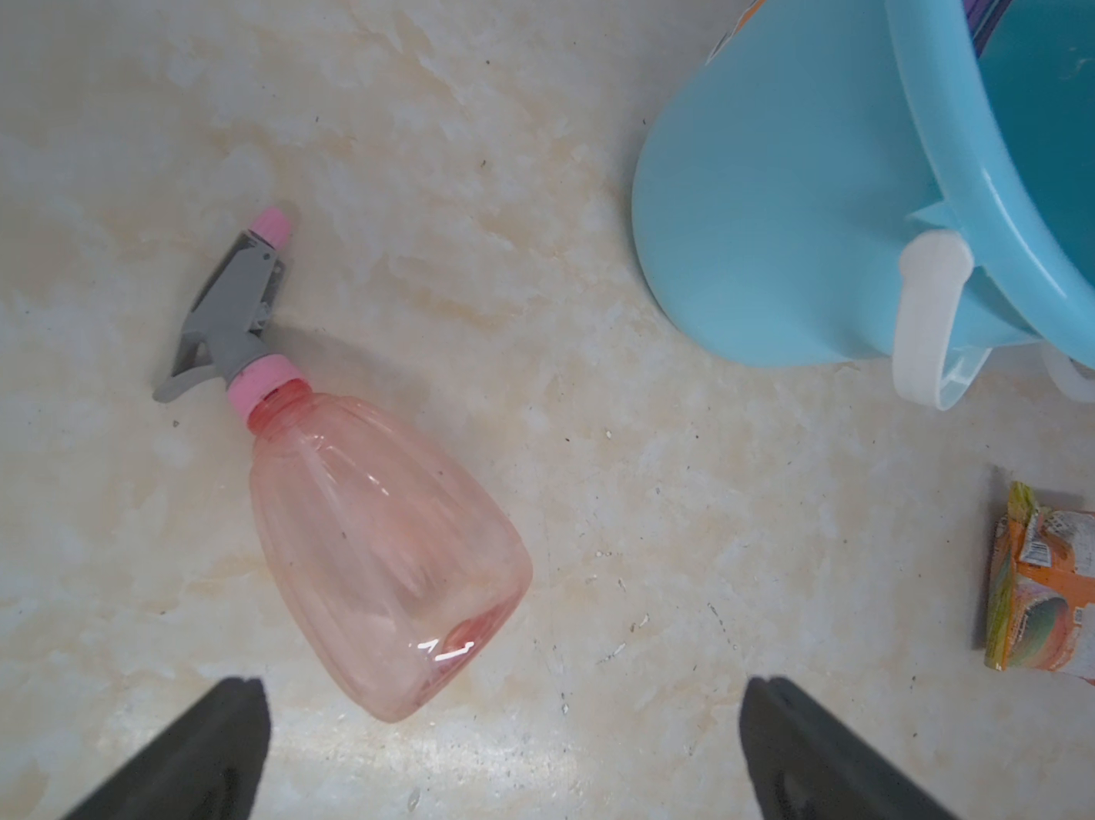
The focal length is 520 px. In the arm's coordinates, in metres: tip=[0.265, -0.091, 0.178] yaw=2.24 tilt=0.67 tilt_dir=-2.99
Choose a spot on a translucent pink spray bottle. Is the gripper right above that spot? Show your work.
Translucent pink spray bottle: at (380, 551)
Where the gripper would land: (394, 580)
Gap right in the picture ≈ -0.005 m
Gap up in the picture ≈ 0.009 m
Picture right, in the arm's axes = (cos(yaw), sin(yaw)) = (cos(2.24), sin(2.24)) = (-0.620, 0.784)
Picture up, in the arm's axes = (-sin(yaw), cos(yaw)) = (-0.784, -0.620)
Move = gap right × picture right + gap up × picture up = -0.005 × (-0.620, 0.784) + 0.009 × (-0.784, -0.620) = (-0.004, -0.009) m
Target = tip + move = (0.265, -0.091) + (-0.004, -0.009) = (0.261, -0.100) m
Length of the move = √((-0.004)² + (-0.009)²) = 0.010 m
Lined up (within 0.02 m)? 0.010 < 0.02, so yes
